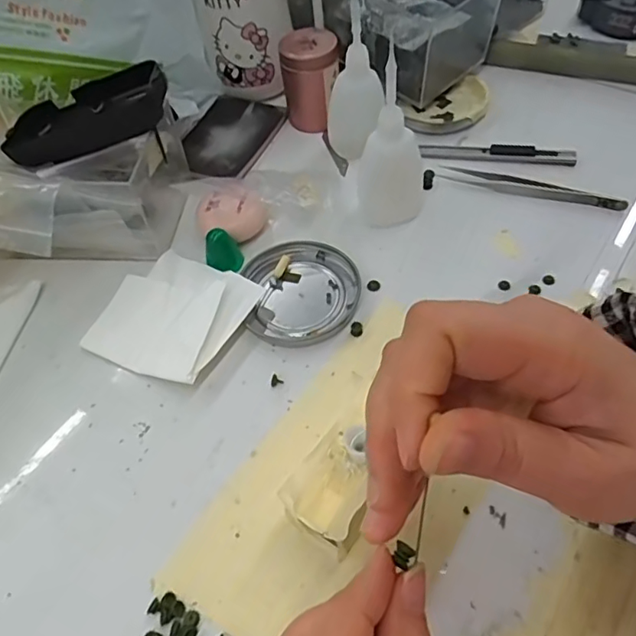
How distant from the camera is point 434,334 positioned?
151mm

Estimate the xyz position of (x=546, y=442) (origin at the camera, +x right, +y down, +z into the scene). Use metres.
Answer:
(0.065, 0.036, 0.155)

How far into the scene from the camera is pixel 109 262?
382 mm

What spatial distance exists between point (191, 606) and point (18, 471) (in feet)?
0.417

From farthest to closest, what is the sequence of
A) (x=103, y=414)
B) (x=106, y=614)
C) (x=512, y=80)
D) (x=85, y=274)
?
(x=512, y=80), (x=85, y=274), (x=103, y=414), (x=106, y=614)

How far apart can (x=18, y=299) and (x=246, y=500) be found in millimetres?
214

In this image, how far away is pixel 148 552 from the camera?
0.895 feet

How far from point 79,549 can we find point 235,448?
0.091 m

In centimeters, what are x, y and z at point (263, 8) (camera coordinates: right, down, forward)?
(-4.2, -23.9, 42.7)

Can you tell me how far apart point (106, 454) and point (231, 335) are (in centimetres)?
9.6

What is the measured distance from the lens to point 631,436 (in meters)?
0.157

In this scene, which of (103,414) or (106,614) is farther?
(103,414)

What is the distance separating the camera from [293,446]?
0.297 meters

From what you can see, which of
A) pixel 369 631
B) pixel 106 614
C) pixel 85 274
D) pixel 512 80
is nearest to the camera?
pixel 369 631

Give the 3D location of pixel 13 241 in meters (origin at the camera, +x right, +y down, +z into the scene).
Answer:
(-0.185, -0.046, 0.336)

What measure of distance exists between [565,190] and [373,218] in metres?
0.134

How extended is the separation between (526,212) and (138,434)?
29.3 centimetres

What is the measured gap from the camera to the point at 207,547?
27.1 centimetres

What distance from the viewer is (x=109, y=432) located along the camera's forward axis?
312mm

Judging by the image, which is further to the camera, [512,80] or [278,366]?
[512,80]

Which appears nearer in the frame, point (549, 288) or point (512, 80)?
point (549, 288)

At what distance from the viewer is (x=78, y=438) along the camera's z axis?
313 millimetres

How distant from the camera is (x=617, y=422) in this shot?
0.156m
